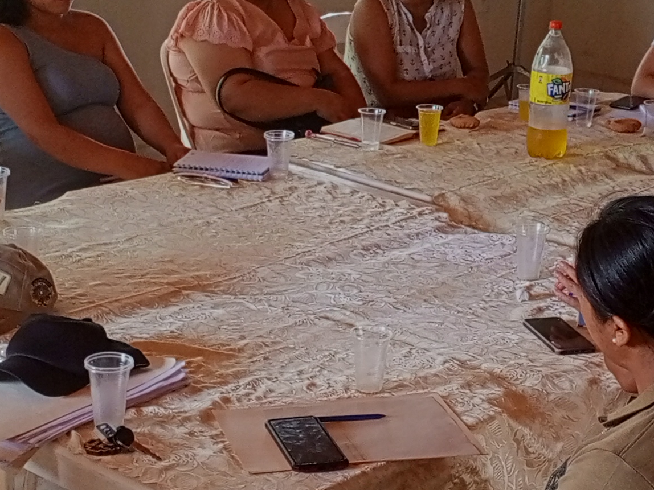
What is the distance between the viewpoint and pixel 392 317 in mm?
2371

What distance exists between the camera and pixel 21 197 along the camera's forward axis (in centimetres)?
369

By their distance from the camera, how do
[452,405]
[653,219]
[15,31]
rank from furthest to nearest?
1. [15,31]
2. [452,405]
3. [653,219]

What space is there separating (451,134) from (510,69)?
2.74 m

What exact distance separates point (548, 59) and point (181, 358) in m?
1.93

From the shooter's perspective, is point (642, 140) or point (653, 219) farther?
point (642, 140)

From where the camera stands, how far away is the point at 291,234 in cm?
281

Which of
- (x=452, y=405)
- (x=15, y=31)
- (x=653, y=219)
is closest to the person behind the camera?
(x=653, y=219)

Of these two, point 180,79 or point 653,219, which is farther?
point 180,79

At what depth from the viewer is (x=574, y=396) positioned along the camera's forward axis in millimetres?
2097

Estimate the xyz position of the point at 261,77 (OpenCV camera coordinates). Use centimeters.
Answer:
(-17, -44, 403)

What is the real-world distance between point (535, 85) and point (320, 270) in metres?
1.23

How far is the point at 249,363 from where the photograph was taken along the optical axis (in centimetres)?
215

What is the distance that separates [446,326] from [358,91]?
204 centimetres

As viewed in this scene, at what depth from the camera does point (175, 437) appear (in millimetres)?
1896

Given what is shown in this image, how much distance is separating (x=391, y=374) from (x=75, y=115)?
6.00 ft

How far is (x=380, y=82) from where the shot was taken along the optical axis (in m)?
4.46

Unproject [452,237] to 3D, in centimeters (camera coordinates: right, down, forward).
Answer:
(24, -1, 285)

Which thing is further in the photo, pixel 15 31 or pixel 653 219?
pixel 15 31

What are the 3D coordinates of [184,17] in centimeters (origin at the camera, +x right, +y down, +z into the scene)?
(-37, -60, 407)

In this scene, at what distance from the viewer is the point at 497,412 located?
202 cm

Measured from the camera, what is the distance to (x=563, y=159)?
3512 mm

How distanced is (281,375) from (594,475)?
645 mm
